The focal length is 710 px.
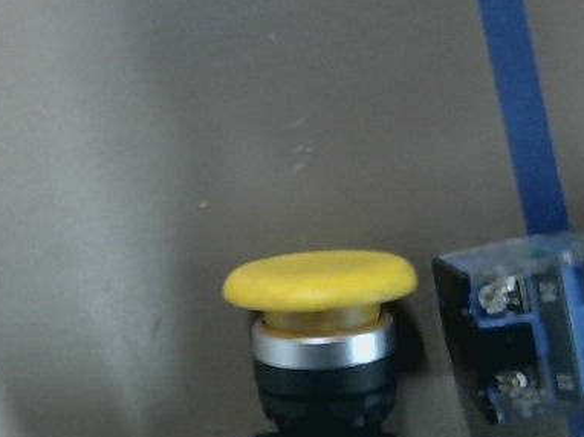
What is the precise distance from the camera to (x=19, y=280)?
15.7cm

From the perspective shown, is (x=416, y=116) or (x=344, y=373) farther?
(x=416, y=116)

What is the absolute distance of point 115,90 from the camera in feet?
0.521

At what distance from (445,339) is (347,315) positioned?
0.145 ft

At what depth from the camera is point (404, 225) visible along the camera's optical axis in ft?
0.542

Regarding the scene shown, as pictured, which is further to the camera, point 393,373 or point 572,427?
point 572,427

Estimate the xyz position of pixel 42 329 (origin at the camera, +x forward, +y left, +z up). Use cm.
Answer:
(15.7, 5.7, -2.5)

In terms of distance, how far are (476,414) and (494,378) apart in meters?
0.038

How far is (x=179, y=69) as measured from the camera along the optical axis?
0.525 feet

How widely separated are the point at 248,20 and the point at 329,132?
0.030 metres

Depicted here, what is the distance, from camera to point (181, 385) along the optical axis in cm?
16.0

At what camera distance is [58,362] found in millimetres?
158

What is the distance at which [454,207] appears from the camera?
0.166m

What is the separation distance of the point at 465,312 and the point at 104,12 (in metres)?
0.100

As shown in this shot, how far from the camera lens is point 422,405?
166mm

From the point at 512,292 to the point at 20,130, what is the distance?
10.9 cm

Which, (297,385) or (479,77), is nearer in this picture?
(297,385)

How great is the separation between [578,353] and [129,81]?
0.355 ft

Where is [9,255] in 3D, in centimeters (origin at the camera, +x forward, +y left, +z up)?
(15.7, 6.4, -0.8)

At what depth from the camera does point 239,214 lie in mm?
162

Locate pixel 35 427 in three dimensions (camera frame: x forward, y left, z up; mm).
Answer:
(157, 59, -48)
